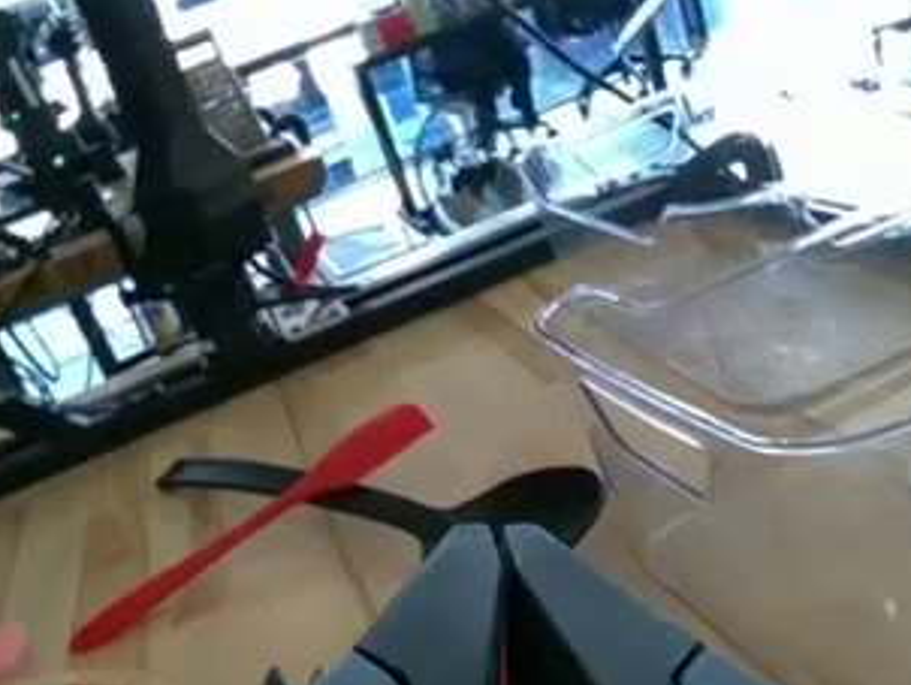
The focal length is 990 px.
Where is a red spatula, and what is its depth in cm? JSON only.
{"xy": [396, 430], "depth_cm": 48.5}
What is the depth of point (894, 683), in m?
0.293
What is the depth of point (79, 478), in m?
0.692
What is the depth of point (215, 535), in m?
0.534
